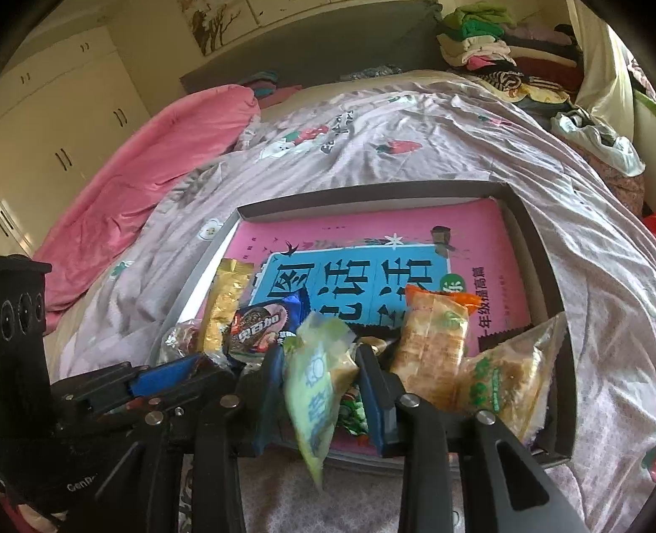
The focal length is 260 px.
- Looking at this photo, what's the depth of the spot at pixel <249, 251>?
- ~27.4 centimeters.
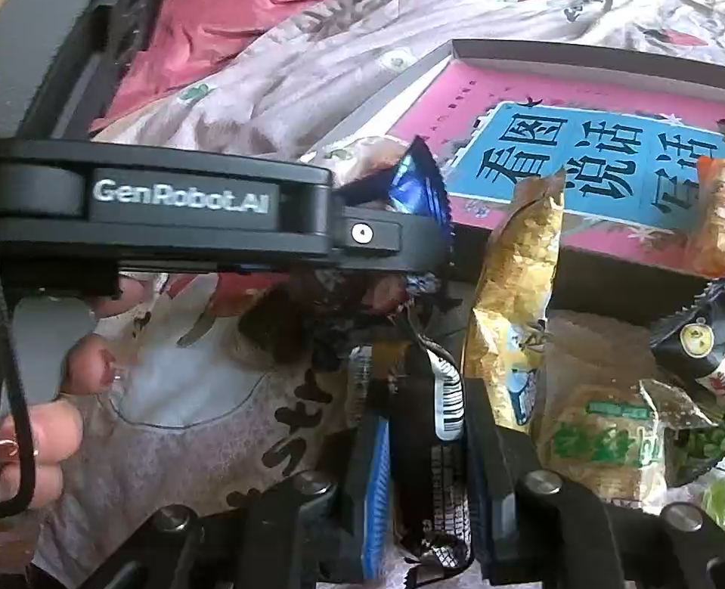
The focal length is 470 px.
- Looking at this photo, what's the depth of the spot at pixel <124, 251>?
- ~7.7 centimeters.
